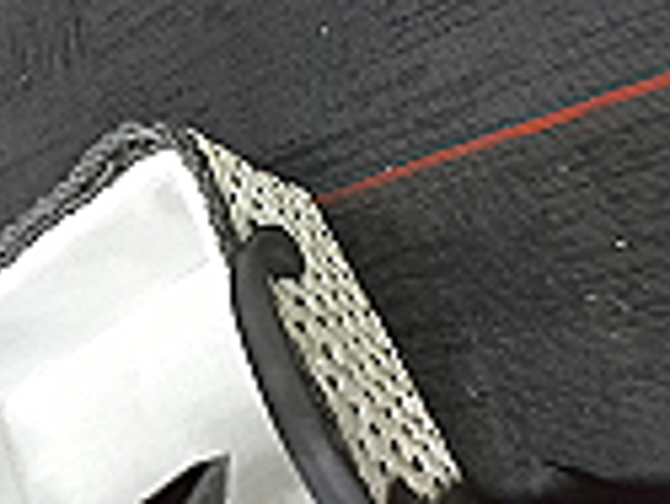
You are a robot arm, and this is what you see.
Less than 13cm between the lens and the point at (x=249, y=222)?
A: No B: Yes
A
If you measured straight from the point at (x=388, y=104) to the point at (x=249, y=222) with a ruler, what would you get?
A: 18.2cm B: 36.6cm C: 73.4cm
A
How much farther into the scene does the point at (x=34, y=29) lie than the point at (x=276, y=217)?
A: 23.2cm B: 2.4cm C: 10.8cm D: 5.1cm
A
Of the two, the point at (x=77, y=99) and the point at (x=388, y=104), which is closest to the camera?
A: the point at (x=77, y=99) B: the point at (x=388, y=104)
B
